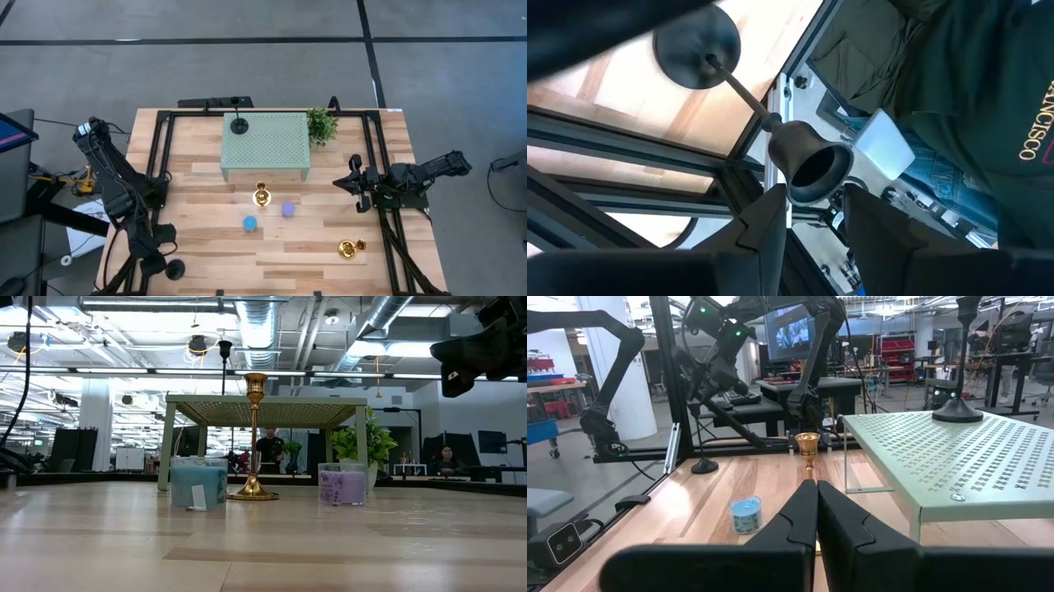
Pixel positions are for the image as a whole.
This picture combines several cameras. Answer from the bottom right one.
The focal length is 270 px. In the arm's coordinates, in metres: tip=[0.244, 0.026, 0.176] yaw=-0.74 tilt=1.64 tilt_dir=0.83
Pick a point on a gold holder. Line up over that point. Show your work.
Gold holder: pixel (808, 447)
Where the gripper would land: (820, 585)
Gap right in the image ≈ 0.008 m, after correcting for the viewing angle (in raw pixels, the point is left of the landing spot)
Gap up in the image ≈ 0.217 m
Image right, in the arm's axes = (cos(yaw), sin(yaw)) = (cos(-0.74), sin(-0.74)) = (0.738, -0.674)
Image up, in the arm's axes = (-sin(yaw), cos(yaw)) = (0.674, 0.738)
Move = gap right × image right + gap up × image up = 0.008 × (0.738, -0.674) + 0.217 × (0.674, 0.738) = (0.152, 0.155) m
Goal = tip + move = (0.244, 0.026) + (0.152, 0.155) = (0.396, 0.181) m
Length of the move = √(0.152² + 0.155²) = 0.217 m
Lined up already (within 0.02 m)? 0.217 ≥ 0.02, so no
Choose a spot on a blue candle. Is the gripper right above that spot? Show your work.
Blue candle: pixel (745, 514)
Where the gripper would land: (820, 585)
Gap right in the image ≈ -0.090 m
Gap up in the image ≈ 0.254 m
Image right, in the arm's axes = (cos(yaw), sin(yaw)) = (cos(-0.74), sin(-0.74)) = (0.738, -0.674)
Image up, in the arm's axes = (-sin(yaw), cos(yaw)) = (0.674, 0.738)
Move = gap right × image right + gap up × image up = -0.090 × (0.738, -0.674) + 0.254 × (0.674, 0.738) = (0.105, 0.248) m
Goal = tip + move = (0.244, 0.026) + (0.105, 0.248) = (0.349, 0.274) m
Length of the move = √(0.105² + 0.248²) = 0.269 m
Lined up (within 0.02 m)? 0.269 ≥ 0.02, so no
